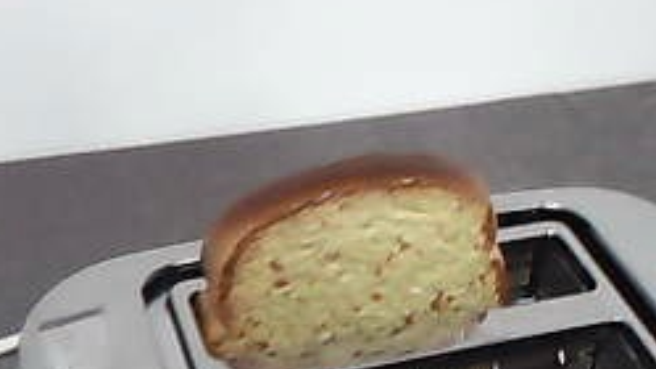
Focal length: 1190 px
[INFO] max dimension of the bread at pixel (x=356, y=259): 100 mm.
[INFO] the bread at pixel (x=356, y=259) grip opening: 65 mm.
